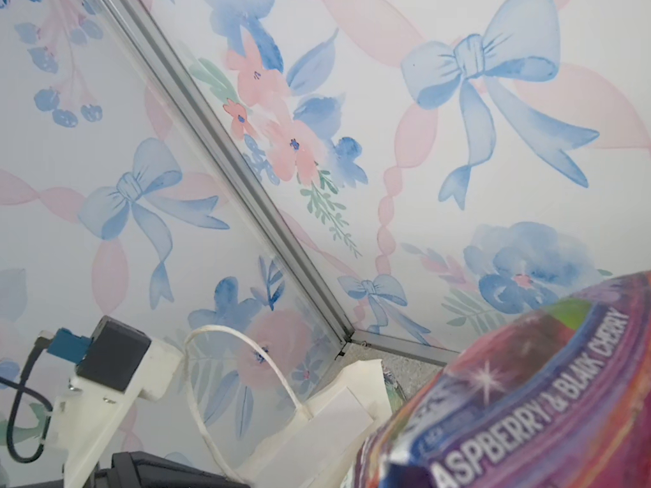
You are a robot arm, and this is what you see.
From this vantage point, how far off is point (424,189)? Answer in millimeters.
Roughly 482 mm

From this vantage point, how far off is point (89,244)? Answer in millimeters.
Roughly 573 mm

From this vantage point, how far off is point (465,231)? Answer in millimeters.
Roughly 478 mm

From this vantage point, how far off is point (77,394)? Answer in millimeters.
Roughly 244 mm

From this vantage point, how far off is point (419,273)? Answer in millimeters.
Roughly 577 mm

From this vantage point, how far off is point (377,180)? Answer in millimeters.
Roughly 521 mm

